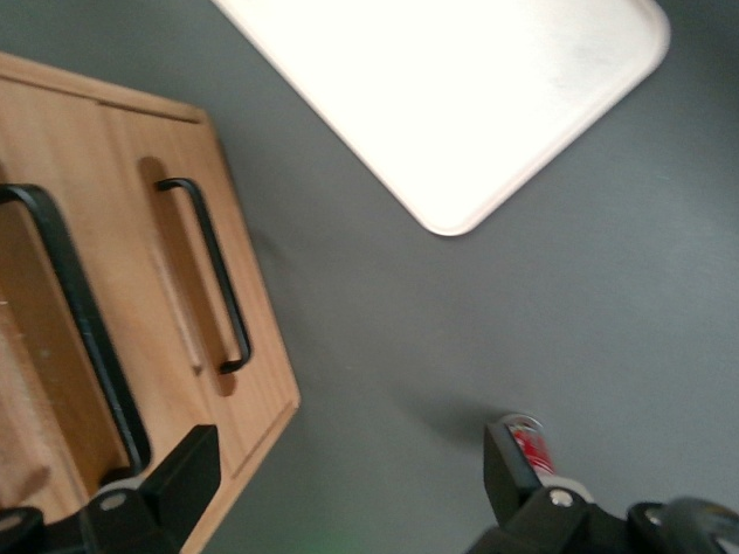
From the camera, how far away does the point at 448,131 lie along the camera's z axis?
43.6cm

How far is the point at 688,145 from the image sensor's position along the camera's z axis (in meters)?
0.401

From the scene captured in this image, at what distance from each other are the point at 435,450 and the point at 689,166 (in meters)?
0.389

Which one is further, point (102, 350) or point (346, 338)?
point (346, 338)

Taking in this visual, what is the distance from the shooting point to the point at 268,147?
47.5 cm

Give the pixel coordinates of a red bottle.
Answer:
[530,442]

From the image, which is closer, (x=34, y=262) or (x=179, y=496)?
(x=179, y=496)

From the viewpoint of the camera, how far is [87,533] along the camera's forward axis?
0.090 meters

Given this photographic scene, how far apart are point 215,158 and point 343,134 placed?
5.38 inches

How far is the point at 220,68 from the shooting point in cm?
46.4

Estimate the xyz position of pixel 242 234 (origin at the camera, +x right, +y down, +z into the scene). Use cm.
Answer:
(-13.8, -4.6, 49.2)

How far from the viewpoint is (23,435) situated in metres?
0.215

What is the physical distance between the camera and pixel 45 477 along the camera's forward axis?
22.0 centimetres

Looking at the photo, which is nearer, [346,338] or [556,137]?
[556,137]

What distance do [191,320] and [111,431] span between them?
12.6 centimetres

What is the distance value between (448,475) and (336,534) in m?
0.175

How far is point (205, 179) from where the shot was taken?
17.34 inches

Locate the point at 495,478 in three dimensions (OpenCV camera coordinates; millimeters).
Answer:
(34, 54, 120)
